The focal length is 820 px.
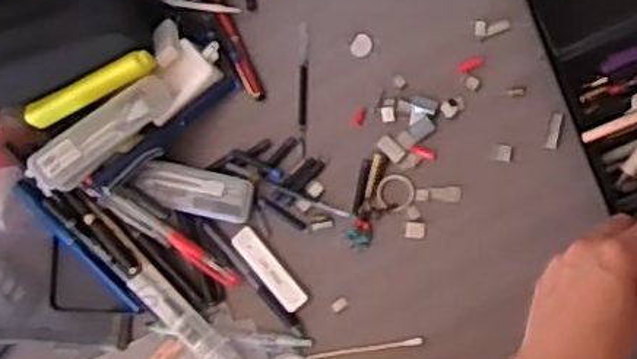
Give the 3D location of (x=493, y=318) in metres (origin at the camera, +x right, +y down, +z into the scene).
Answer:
(0.136, 0.109, 0.625)

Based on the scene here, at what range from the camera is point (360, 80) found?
26.64 inches

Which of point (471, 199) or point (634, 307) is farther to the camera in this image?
point (471, 199)

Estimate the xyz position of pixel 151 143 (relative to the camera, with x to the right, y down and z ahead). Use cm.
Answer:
(-13.2, -2.8, 69.6)

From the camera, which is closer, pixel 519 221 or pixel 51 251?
pixel 519 221

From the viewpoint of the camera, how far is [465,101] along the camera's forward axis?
0.65 meters

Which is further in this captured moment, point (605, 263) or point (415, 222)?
point (415, 222)

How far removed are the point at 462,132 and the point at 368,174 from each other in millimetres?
82

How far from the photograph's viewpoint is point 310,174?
0.68m

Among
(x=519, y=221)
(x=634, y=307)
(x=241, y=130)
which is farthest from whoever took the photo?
(x=241, y=130)

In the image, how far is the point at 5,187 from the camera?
2.311 feet

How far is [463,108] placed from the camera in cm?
64.9

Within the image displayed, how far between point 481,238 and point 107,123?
0.30 meters

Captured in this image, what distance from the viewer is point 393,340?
0.64m

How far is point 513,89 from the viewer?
2.096ft

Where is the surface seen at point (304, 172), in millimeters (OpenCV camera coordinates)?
(-10, -5, 681)

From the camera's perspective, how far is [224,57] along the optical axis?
705 millimetres

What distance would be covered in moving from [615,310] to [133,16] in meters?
0.45

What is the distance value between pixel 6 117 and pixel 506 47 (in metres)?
0.40

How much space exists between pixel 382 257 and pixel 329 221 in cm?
5.2

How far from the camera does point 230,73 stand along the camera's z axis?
2.317ft

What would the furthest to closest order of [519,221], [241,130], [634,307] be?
[241,130], [519,221], [634,307]

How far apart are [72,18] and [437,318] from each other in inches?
14.40
